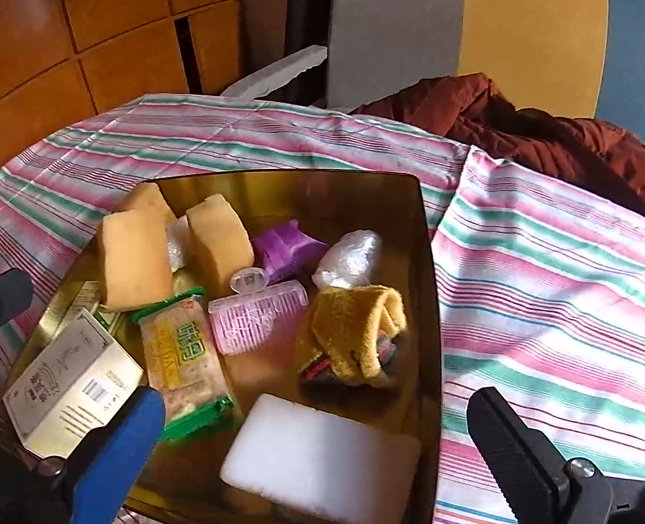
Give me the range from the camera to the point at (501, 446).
3.2 inches
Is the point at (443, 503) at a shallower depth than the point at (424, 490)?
No
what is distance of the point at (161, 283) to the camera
10.0 inches
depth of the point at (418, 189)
11.1 inches
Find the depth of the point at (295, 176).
12.6 inches
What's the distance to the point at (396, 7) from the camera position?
31.3 inches
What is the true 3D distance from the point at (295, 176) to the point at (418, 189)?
4.3 inches
